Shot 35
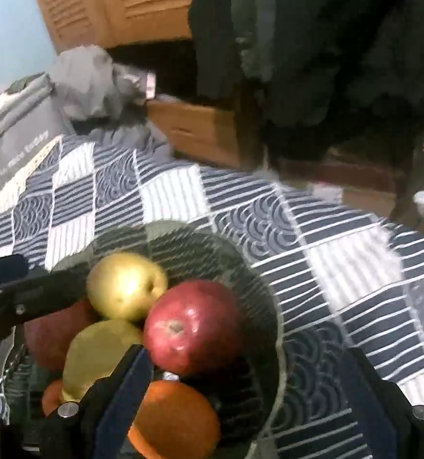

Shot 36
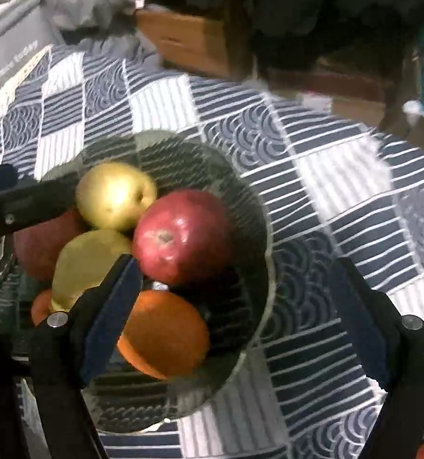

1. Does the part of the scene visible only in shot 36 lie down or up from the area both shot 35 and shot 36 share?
Down.
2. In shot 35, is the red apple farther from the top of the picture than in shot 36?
Yes.
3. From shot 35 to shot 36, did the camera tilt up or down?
Down.
